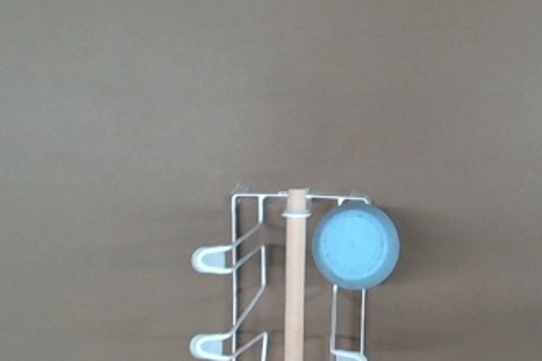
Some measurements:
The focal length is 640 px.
Question: Edge to edge, how wide is the cup? (in centimeters)
Answer: 6.6cm

Question: Compute the depth of the wooden rod in camera coordinates. (in centimeters)
Answer: 46.3cm

Question: How far off is the cup from whoever took this picture? (in centimeters)
Answer: 47.0cm

